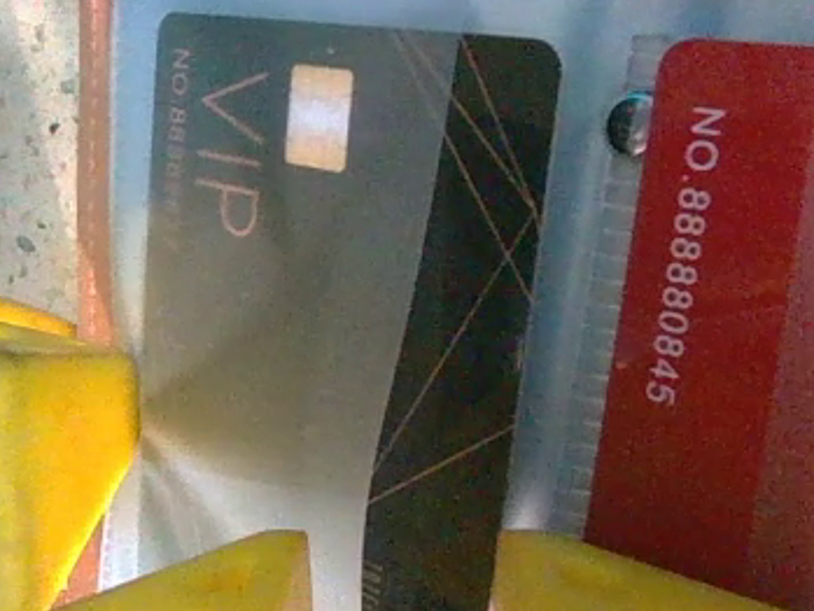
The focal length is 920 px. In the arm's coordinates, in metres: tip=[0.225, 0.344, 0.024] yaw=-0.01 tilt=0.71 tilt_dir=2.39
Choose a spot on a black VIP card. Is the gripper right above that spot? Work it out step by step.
Black VIP card: at (346, 194)
Spot straight below the gripper: (420, 565)
Gap right in the image: about -0.007 m
Gap up in the image: about 0.040 m
Image right, in the arm's axes = (cos(yaw), sin(yaw)) = (cos(-0.01), sin(-0.01)) = (1.000, -0.010)
Image up, in the arm's axes = (-sin(yaw), cos(yaw)) = (0.010, 1.000)
Move = gap right * image right + gap up * image up = -0.007 * (1.000, -0.010) + 0.040 * (0.010, 1.000) = (-0.007, 0.040) m
Goal = tip + move = (0.225, 0.344) + (-0.007, 0.040) = (0.218, 0.384) m
Distance to move = sqrt((-0.007)^2 + 0.040^2) = 0.041 m
Lined up (within 0.02 m)? 0.041 >= 0.02, so no
